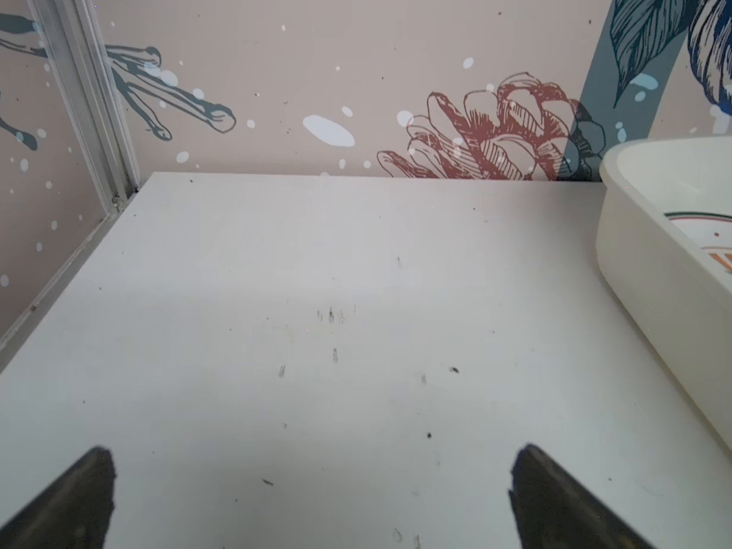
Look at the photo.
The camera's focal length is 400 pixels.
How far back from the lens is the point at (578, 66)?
From the lens, the point at (578, 66) is about 0.446 meters away.
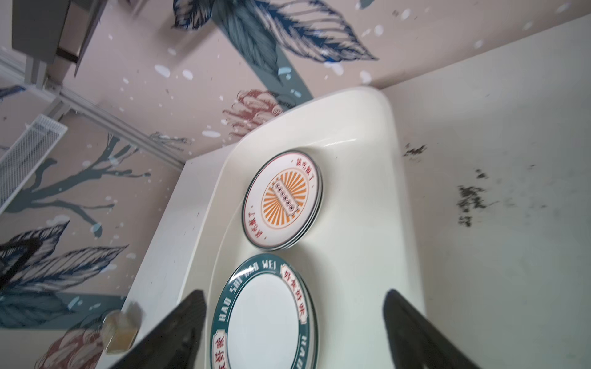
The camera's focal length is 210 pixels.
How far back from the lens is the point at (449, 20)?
From the lens, the point at (449, 20) is about 0.297 meters away.
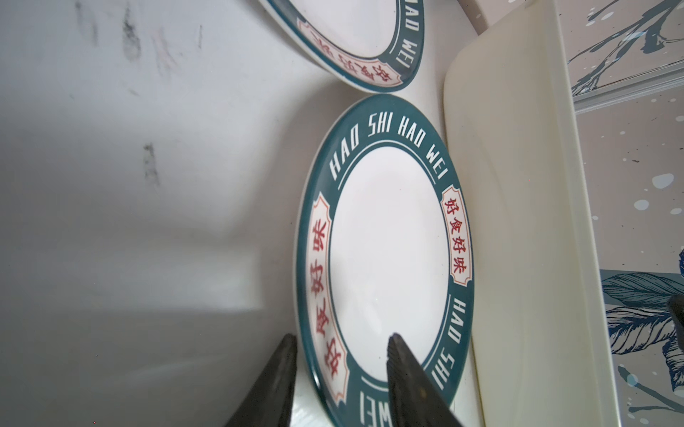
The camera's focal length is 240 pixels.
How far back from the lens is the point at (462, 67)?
From the lens, the point at (462, 67) is about 0.216 meters away.
